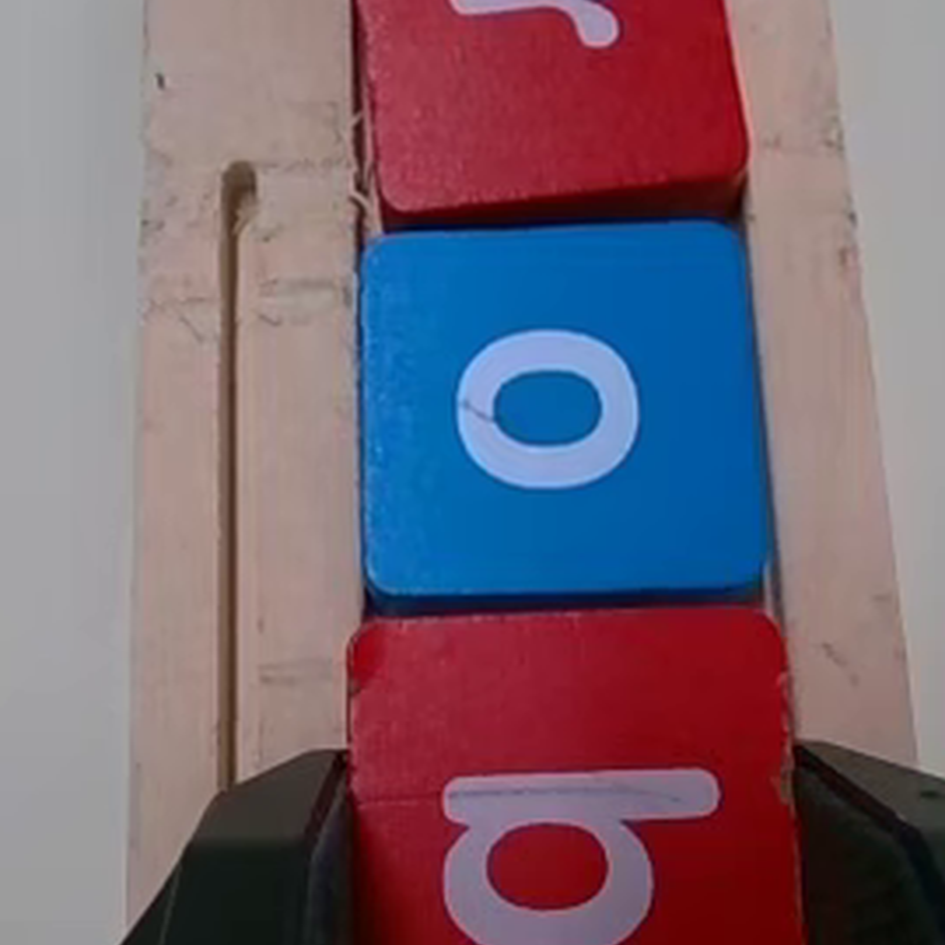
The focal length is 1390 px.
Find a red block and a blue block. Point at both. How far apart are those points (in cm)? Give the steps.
Red block: pixel (540, 19), depth ≈ 11.6 cm
Blue block: pixel (558, 376), depth ≈ 11.0 cm
Difference across the image ≈ 3.1 cm
Depth difference = 11.6 − 11.0 = 0.6 cm
Distance = √(difference across the image² + depth difference²) = √(3.1² + 0.6²) = 3.2 cm
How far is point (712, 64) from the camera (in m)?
0.11
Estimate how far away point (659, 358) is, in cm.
11.0
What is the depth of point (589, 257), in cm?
11.2
